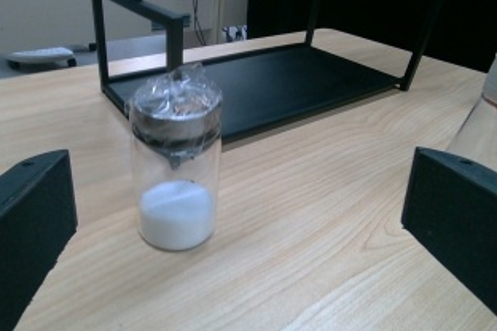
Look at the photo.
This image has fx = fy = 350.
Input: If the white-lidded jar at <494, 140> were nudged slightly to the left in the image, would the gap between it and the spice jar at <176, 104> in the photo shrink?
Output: yes
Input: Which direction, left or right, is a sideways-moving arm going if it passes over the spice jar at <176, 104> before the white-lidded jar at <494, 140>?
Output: right
